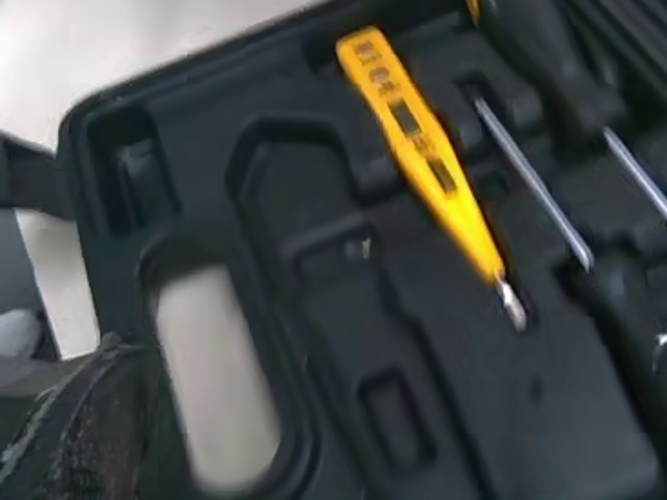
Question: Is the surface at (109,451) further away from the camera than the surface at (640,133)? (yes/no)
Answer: No.

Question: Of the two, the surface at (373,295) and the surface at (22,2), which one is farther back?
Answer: surface at (22,2)

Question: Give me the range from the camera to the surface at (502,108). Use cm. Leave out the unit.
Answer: 23.4

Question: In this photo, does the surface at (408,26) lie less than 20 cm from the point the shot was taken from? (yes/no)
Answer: No.

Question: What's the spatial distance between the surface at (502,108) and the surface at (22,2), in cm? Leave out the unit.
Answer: 24.5

